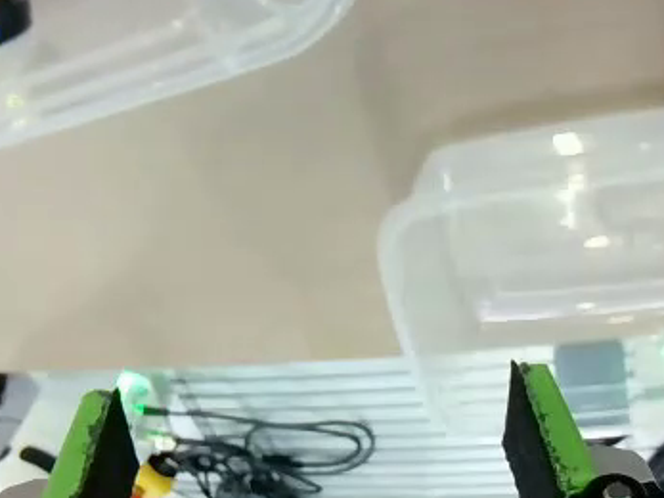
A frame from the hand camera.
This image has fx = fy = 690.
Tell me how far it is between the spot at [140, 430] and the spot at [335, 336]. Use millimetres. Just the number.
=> 437
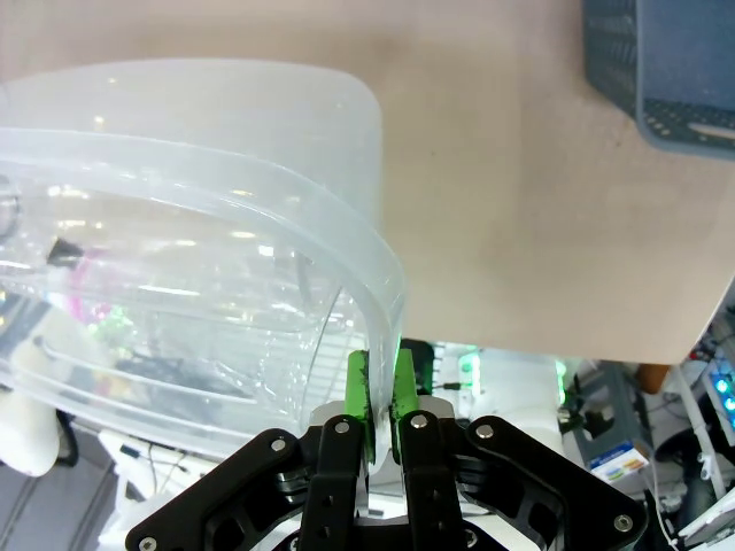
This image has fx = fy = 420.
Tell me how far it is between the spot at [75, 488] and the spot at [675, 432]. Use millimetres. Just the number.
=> 4568
